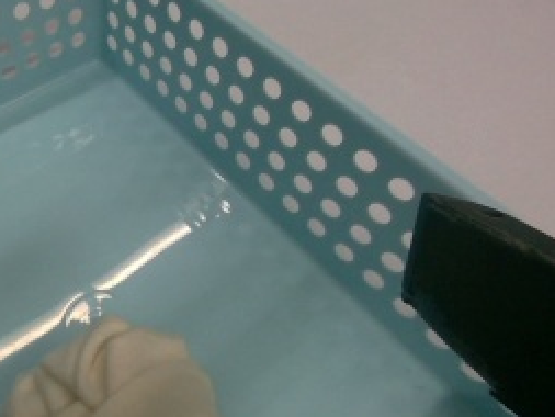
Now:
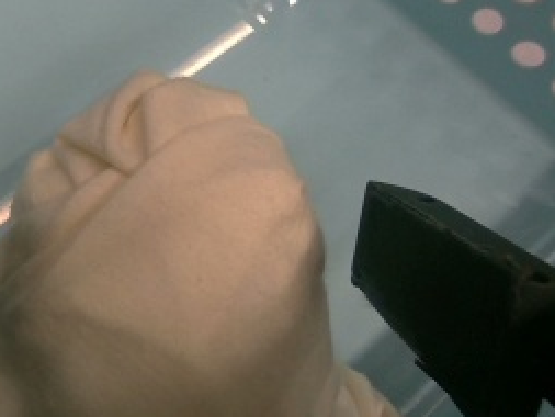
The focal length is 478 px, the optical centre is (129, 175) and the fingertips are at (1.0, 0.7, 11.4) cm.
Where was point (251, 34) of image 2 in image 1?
[189, 233]
